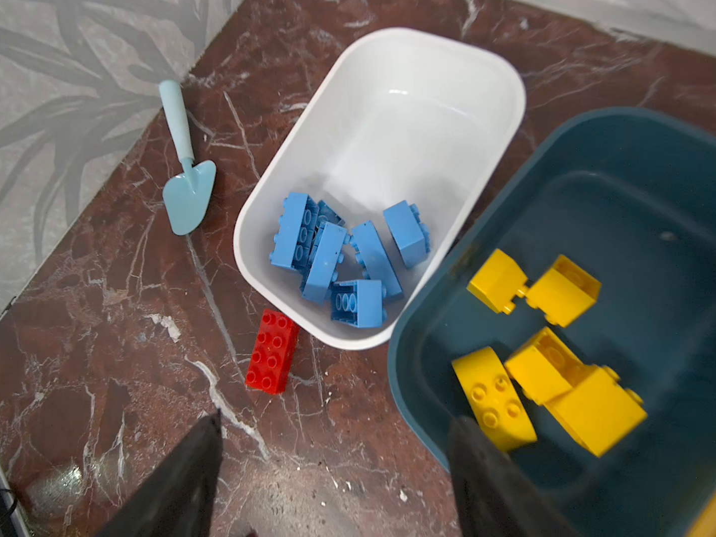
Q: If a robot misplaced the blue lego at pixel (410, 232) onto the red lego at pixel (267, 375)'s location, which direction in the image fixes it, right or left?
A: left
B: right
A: B
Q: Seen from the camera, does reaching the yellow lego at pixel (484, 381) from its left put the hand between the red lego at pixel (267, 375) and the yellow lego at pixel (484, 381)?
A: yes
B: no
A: A
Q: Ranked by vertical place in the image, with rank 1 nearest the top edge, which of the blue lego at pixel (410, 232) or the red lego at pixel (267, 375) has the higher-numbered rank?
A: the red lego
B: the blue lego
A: A
